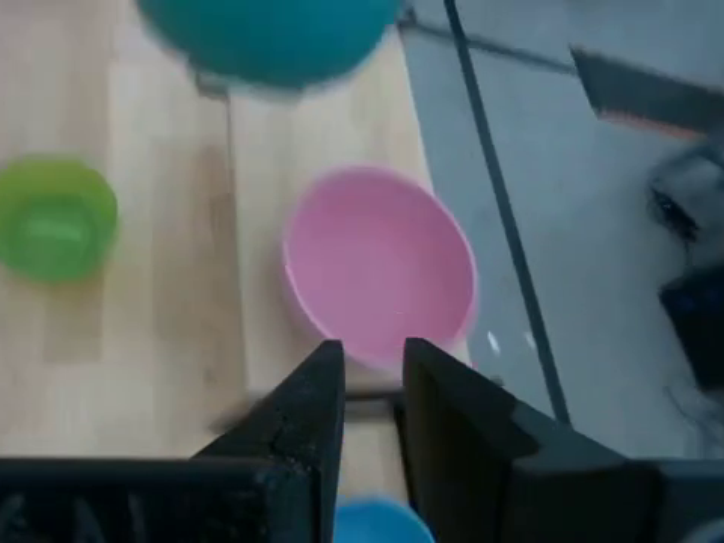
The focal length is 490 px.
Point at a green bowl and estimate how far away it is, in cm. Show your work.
Position in the image: (44, 201)
Edge pixels: (43, 156), (43, 279)
Size in pixels = 279 - 156 = 123 px
True size ≈ 11.4 cm
Distance from the camera = focal length * true size / size in pixels = 490 * 11.4 / 123 = 45.4 cm
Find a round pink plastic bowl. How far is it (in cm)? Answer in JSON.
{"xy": [379, 264], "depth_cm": 39.9}
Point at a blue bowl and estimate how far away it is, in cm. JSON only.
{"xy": [373, 519], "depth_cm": 45.0}
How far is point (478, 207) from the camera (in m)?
1.888
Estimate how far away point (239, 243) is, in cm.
38.1
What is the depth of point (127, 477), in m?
0.035
